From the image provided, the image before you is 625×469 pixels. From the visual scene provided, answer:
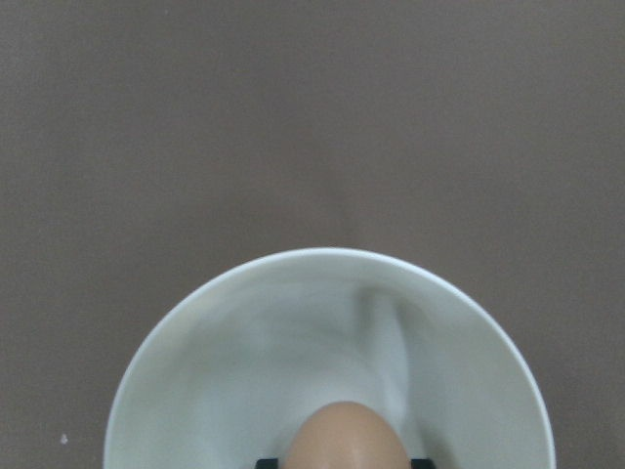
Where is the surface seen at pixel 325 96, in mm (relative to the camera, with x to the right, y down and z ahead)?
(5, -54, 173)

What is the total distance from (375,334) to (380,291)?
1.6 cm

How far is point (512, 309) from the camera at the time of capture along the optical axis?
0.559 ft

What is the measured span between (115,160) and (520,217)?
6.12 inches

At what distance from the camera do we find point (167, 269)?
0.174 metres

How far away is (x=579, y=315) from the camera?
17.0cm

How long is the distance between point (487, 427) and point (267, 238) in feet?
0.329

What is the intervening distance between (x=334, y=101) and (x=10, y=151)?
0.127 meters

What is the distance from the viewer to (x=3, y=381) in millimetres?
174

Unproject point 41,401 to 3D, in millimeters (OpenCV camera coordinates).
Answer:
(-104, 63, 174)

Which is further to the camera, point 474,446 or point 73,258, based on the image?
point 73,258

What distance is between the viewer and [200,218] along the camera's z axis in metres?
0.173

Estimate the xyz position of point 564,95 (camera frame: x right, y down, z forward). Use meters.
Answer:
(0.095, -0.053, 0.171)

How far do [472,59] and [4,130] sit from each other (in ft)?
0.597

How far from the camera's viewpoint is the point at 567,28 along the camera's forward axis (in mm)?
171

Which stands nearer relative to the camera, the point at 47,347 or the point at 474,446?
the point at 474,446

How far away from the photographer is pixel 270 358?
0.164 metres

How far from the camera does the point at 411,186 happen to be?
0.563 ft

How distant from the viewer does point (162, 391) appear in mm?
147

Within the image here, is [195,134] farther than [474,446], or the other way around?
[195,134]

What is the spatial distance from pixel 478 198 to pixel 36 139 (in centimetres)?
17.1
